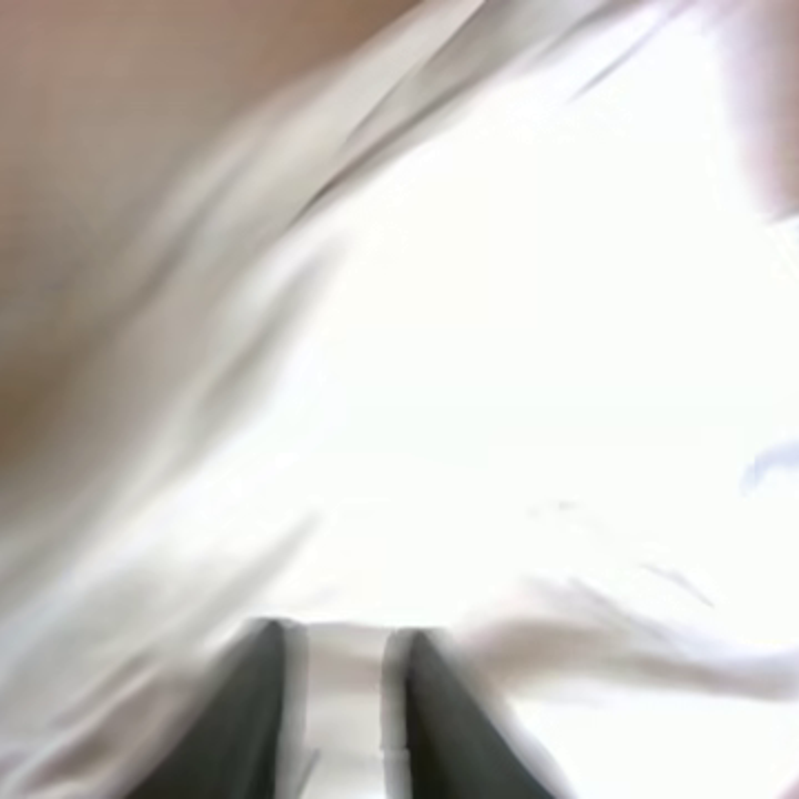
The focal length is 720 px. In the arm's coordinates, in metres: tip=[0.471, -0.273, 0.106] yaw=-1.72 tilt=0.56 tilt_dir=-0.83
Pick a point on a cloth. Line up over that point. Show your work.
Cloth: at (476, 365)
Spot straight below the gripper: (204, 518)
Gap right in the picture ≈ 0.084 m
Gap up in the picture ≈ 0.041 m
Picture right, in the arm's axes = (cos(yaw), sin(yaw)) = (cos(-1.72), sin(-1.72)) = (-0.149, -0.989)
Picture up, in the arm's axes = (-sin(yaw), cos(yaw)) = (0.989, -0.149)
Move = gap right · picture right + gap up · picture up = 0.084 · (-0.149, -0.989) + 0.041 · (0.989, -0.149) = (0.028, -0.089) m
Goal = tip + move = (0.471, -0.273) + (0.028, -0.089) = (0.499, -0.362) m
Length of the move = √(0.028² + (-0.089)²) = 0.093 m
Lined up before the move (within 0.02 m)? 0.093 ≥ 0.02, so no
